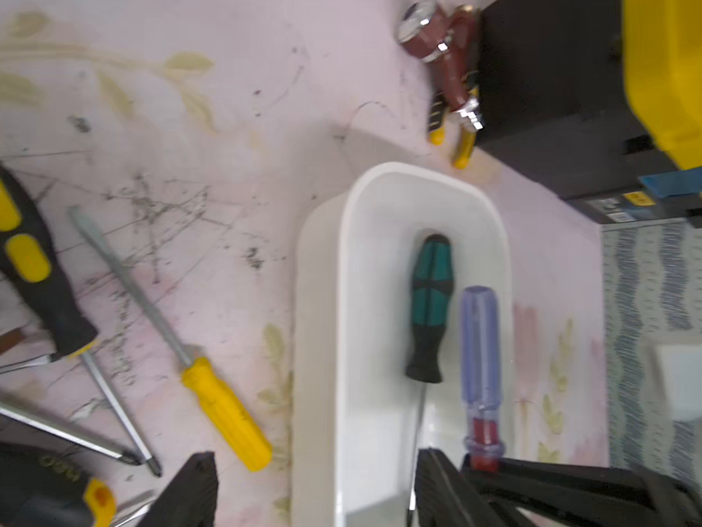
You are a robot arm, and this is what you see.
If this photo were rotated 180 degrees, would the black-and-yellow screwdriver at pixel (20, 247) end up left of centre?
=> no
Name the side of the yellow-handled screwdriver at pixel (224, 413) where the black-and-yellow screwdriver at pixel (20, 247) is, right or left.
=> left
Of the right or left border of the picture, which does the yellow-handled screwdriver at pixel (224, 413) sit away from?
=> right
